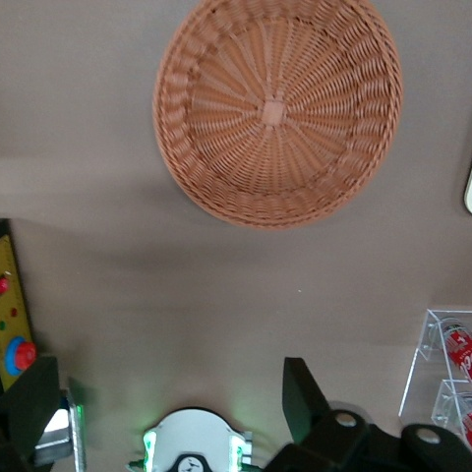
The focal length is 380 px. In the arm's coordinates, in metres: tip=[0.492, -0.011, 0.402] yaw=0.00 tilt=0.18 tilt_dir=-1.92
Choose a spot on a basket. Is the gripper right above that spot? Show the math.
Basket: pixel (279, 92)
Going straight down, the gripper lands at: (208, 190)
Gap right in the image ≈ 0.092 m
Gap up in the image ≈ 0.120 m
Image right, in the arm's axes = (cos(yaw), sin(yaw)) = (cos(0.00), sin(0.00)) = (1.000, 0.000)
Image up, in the arm's axes = (-sin(yaw), cos(yaw)) = (0.000, 1.000)
Move = gap right × image right + gap up × image up = 0.092 × (1.000, 0.000) + 0.120 × (0.000, 1.000) = (0.092, 0.120) m
Target = tip + move = (0.492, -0.011) + (0.092, 0.120) = (0.584, 0.109) m
Distance to move = √(0.092² + 0.120²) = 0.151 m
Lined up (within 0.02 m)? 0.151 ≥ 0.02, so no
